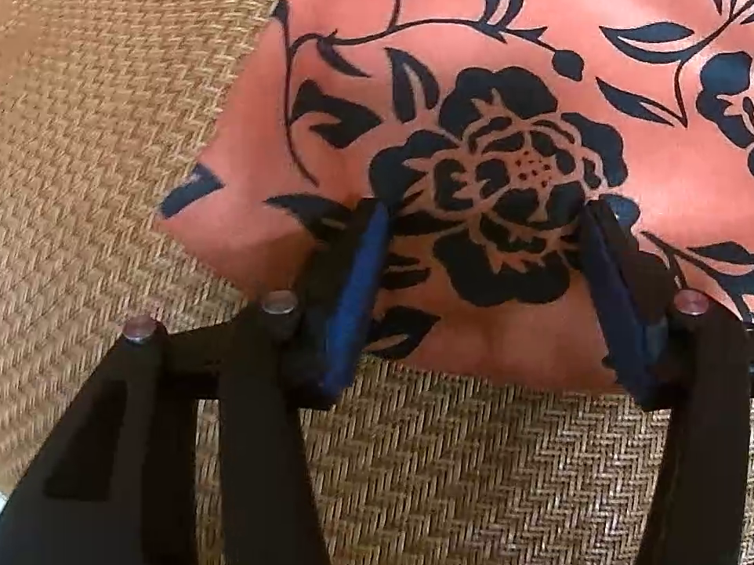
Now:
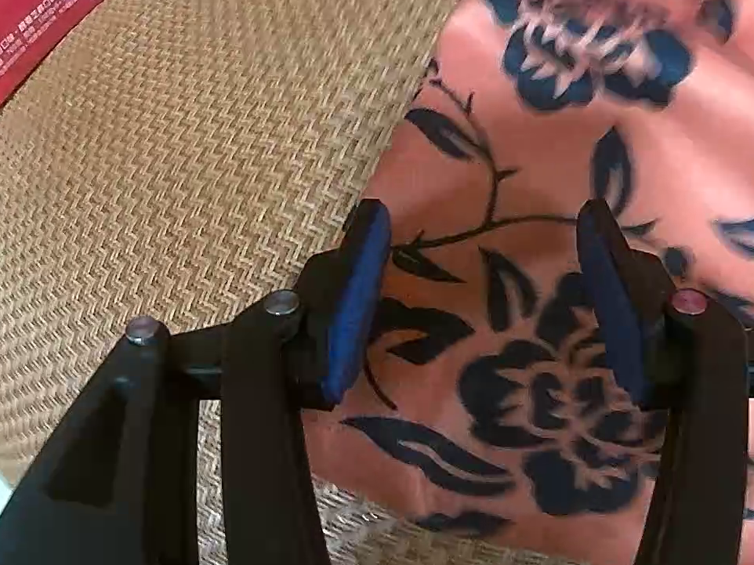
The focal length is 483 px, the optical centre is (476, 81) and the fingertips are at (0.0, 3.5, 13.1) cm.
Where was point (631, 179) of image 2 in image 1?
out of view
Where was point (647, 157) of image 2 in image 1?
out of view
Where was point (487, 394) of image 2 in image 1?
[396, 184]
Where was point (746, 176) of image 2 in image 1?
out of view
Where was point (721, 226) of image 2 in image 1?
[609, 33]
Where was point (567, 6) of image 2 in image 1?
out of view
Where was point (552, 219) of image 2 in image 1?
[450, 21]
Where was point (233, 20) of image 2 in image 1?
out of view
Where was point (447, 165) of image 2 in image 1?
out of view
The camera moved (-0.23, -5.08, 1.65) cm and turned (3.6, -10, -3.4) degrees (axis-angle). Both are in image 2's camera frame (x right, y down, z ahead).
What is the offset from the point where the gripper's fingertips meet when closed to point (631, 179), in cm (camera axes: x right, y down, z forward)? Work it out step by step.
Same point in image 1: out of view, so can't triangulate
Depth by eye ≈ 14.7 cm
Right of the camera ≈ 5.0 cm
Down from the camera ≈ 3.2 cm
From the fingertips = (right, down, depth) − fingertips = (5.0, 3.2, 14.7) − (0.0, 3.5, 13.1) = (5.0, -0.3, 1.6) cm
Between the fingers? no
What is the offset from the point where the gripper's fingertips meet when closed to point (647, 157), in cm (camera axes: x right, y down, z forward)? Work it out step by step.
Same point in image 1: out of view, so can't triangulate
Depth by eye ≈ 14.9 cm
Right of the camera ≈ 5.6 cm
Down from the camera ≈ 2.5 cm
From the fingertips = (right, down, depth) − fingertips = (5.6, 2.5, 14.9) − (0.0, 3.5, 13.1) = (5.6, -1.0, 1.8) cm
Between the fingers? no
